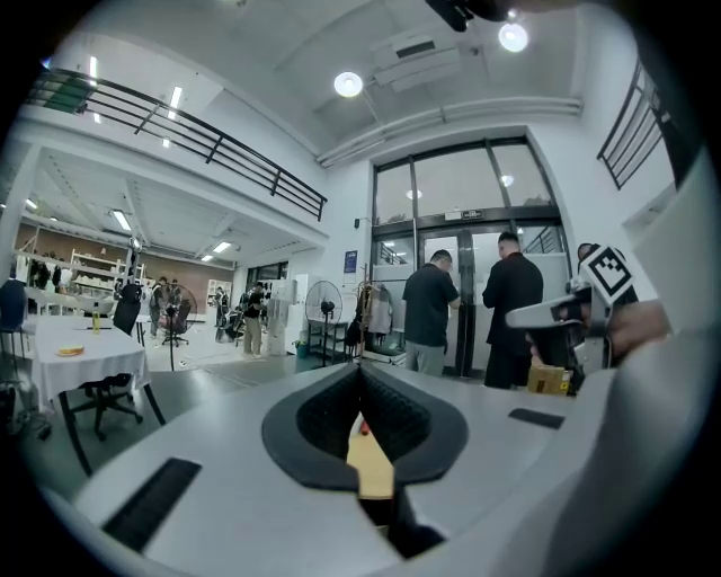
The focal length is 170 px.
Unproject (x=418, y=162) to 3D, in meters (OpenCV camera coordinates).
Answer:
(1.355, -2.657, 3.188)

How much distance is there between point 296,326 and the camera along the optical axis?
3.205 metres

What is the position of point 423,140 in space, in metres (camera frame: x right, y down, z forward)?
(1.365, -2.962, 2.784)

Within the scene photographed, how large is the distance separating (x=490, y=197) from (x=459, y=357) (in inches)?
110.47

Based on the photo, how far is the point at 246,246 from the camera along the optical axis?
14.076 feet

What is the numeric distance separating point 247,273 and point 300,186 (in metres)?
3.666

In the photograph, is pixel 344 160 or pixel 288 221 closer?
pixel 288 221

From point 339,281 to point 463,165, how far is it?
3.477m

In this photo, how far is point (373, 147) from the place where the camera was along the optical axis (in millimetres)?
3458

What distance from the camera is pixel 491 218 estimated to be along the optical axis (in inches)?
90.31

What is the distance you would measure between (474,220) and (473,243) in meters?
0.419

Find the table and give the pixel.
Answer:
(372, 471)

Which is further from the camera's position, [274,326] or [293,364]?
[274,326]

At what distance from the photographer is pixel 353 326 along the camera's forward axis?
2.817 metres

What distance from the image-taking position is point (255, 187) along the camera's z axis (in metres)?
2.266

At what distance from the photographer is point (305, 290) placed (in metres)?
3.389

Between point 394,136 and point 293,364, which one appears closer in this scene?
point 293,364

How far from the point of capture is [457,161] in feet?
8.938
